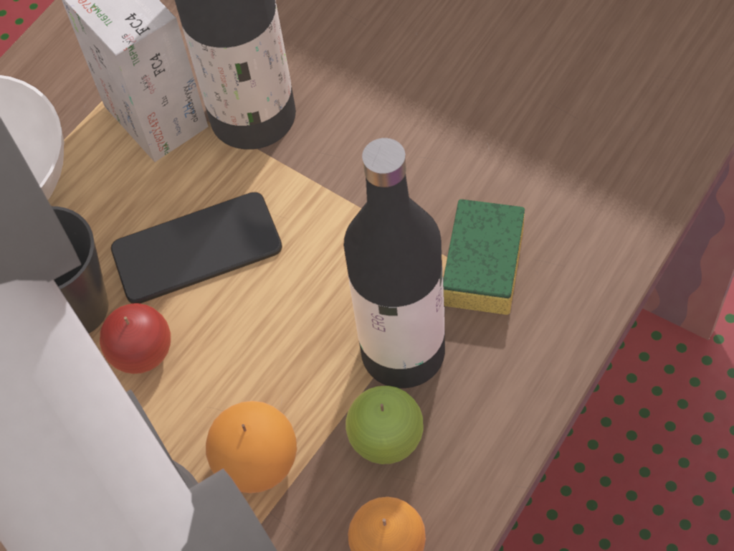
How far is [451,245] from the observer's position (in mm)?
1160

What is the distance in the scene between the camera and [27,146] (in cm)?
127.8

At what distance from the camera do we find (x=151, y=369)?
1138 millimetres

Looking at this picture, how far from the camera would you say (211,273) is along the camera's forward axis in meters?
1.20

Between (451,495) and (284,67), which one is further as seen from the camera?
(284,67)

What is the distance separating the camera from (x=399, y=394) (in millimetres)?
1071

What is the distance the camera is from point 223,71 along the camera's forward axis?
1170mm

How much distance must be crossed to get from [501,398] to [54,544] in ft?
2.21

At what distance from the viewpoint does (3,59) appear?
1.36 m

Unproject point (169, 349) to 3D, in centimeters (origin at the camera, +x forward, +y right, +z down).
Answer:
(116.8, -18.0, 6.7)

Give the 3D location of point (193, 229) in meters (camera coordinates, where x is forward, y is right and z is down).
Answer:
(1.222, -0.166, -0.043)

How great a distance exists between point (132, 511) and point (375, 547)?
53.4 centimetres

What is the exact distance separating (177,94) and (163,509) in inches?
30.46

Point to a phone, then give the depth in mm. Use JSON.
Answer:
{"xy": [196, 247], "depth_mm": 1211}

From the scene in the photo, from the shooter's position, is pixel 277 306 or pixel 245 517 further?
pixel 277 306

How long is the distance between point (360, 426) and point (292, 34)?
0.48 metres

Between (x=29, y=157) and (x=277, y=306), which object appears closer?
(x=277, y=306)

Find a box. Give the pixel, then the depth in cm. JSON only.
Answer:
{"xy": [140, 69], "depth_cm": 116.7}

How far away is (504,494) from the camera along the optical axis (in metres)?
1.08
